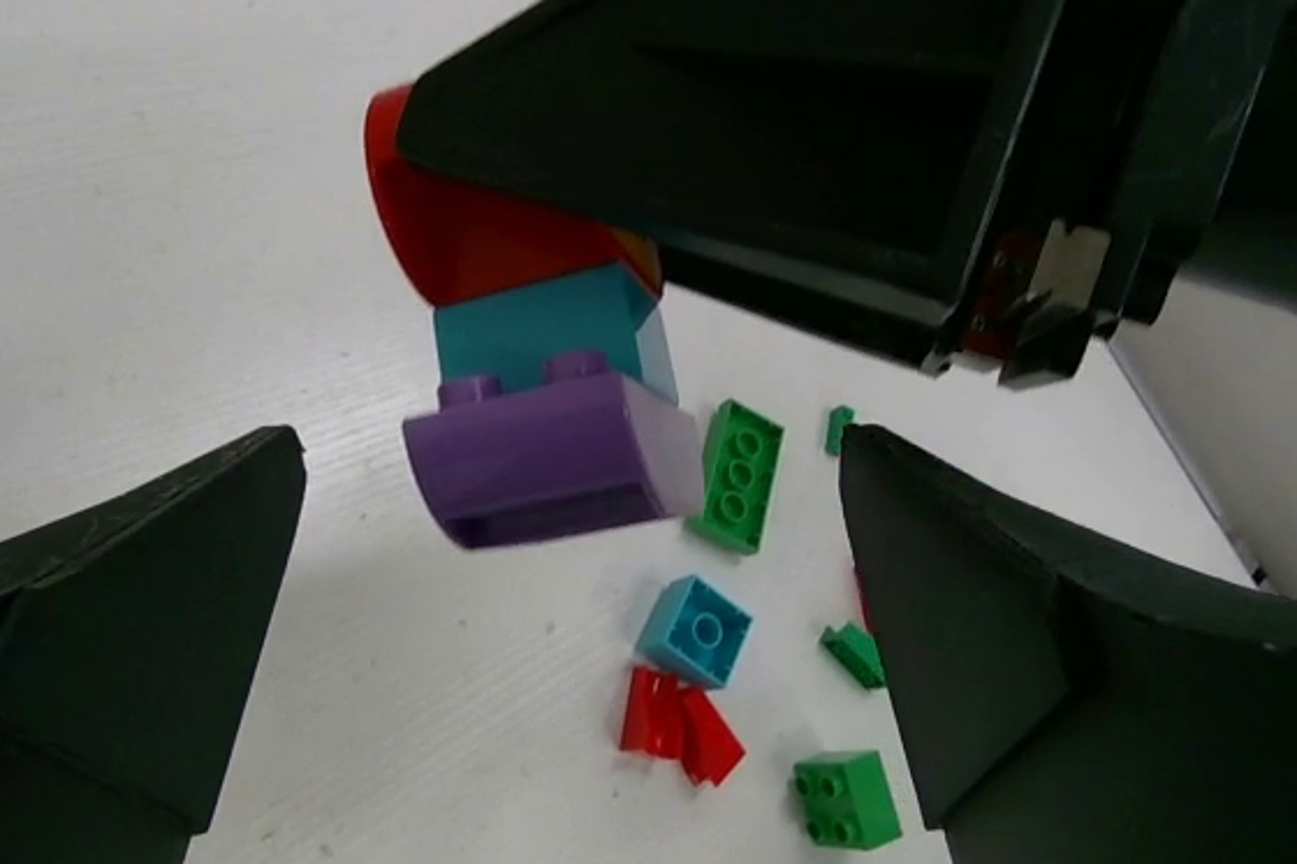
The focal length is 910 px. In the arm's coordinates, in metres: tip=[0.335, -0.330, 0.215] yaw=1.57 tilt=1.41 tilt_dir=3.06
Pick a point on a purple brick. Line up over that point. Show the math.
Purple brick: at (575, 455)
Going straight down, the gripper lands at: (563, 445)
Error right in the image ≈ -0.011 m
Error up in the image ≈ -0.013 m
Image right, in the arm's axes = (cos(yaw), sin(yaw)) = (cos(1.57), sin(1.57)) = (0.001, 1.000)
Image up, in the arm's axes = (-sin(yaw), cos(yaw)) = (-1.000, 0.001)
Move = error right × image right + error up × image up = -0.011 × (0.001, 1.000) + (-0.013) × (-1.000, 0.001) = (0.013, -0.011) m
Target = tip + move = (0.335, -0.330) + (0.013, -0.011) = (0.348, -0.341) m
Length of the move = √(0.013² + (-0.011)²) = 0.017 m
Lined up before moving (within 0.02 m)? 0.017 < 0.02, so yes
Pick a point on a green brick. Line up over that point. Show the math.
Green brick: at (739, 455)
Going straight down, the gripper lands at: (563, 445)
Error right in the image ≈ 0.169 m
Error up in the image ≈ 0.094 m
Image right, in the arm's axes = (cos(yaw), sin(yaw)) = (cos(1.57), sin(1.57)) = (0.001, 1.000)
Image up, in the arm's axes = (-sin(yaw), cos(yaw)) = (-1.000, 0.001)
Move = error right × image right + error up × image up = 0.169 × (0.001, 1.000) + 0.094 × (-1.000, 0.001) = (-0.094, 0.169) m
Target = tip + move = (0.335, -0.330) + (-0.094, 0.169) = (0.241, -0.161) m
Length of the move = √((-0.094)² + 0.169²) = 0.193 m
Lined up before moving (within 0.02 m)? 0.193 ≥ 0.02, so no
